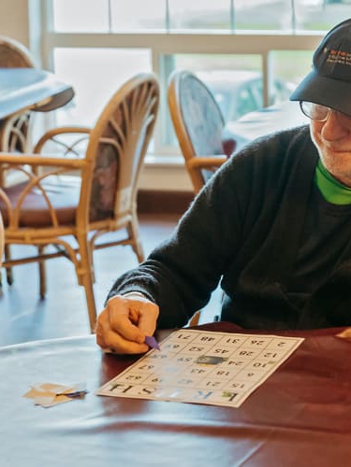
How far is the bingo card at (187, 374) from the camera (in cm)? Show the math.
Edges: (98, 394), (303, 339)
Physical span: about 29.5 cm
Span in the image = sqrt((303 - 98)^2 + (394 - 339)^2) = 212 px
Focal length: about 1080 px
Depth = focal length * physical span / span in the image = 1080 * 29.5 / 212 = 150.3 cm
